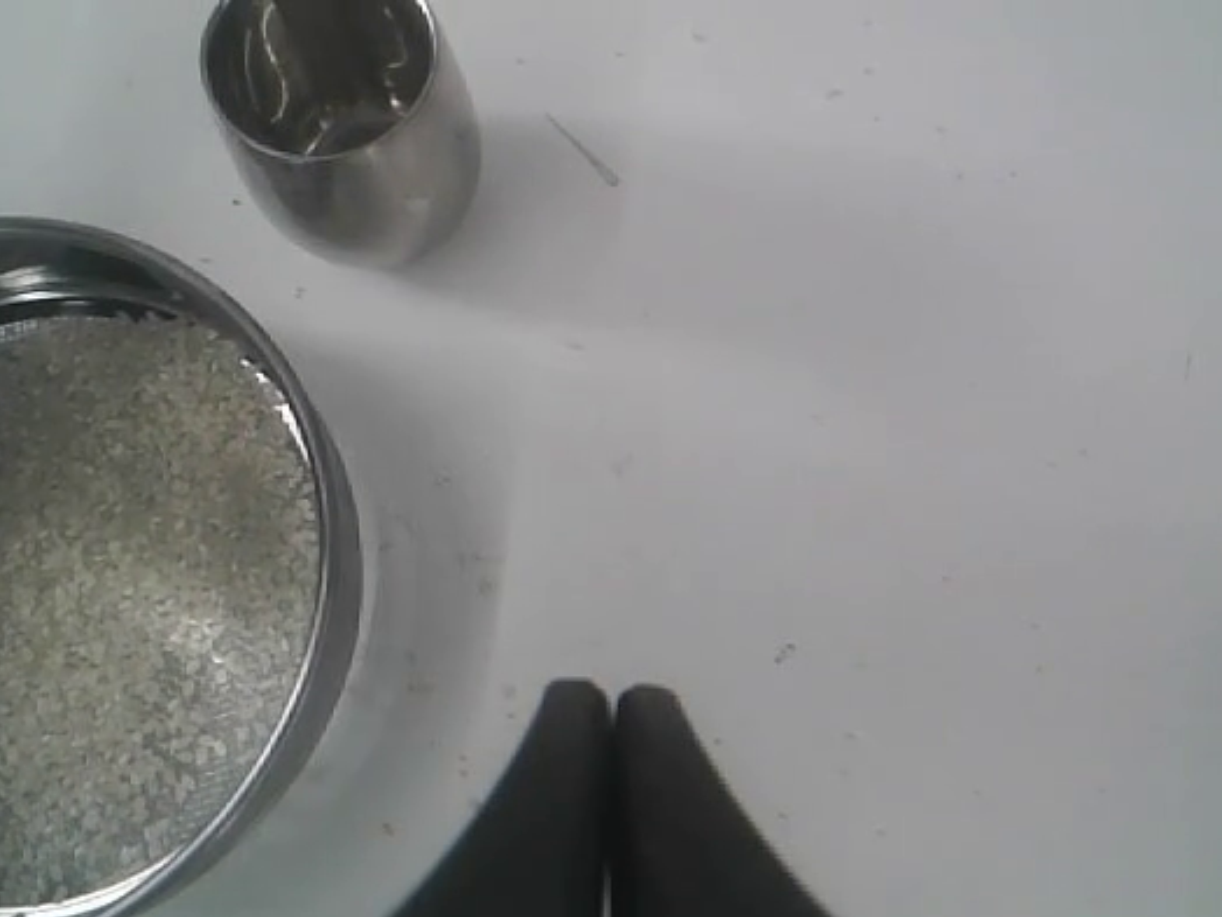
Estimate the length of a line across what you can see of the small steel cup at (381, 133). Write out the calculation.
Real size ≈ 8.3 cm
Endpoints: (225, 133), (476, 133)
Size in pixels = 476 - 225 = 251 px
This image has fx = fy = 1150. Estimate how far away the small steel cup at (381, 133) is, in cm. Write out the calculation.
Depth = focal length × real size / size in pixels = 1150 × 8.3 / 251 = 38.0 cm
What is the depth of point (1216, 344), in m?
0.39
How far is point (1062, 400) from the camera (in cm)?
39.1
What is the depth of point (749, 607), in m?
0.38
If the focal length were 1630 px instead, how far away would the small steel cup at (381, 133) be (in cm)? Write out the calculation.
Depth = focal length × real size / size in pixels = 1630 × 8.3 / 251 = 53.9 cm
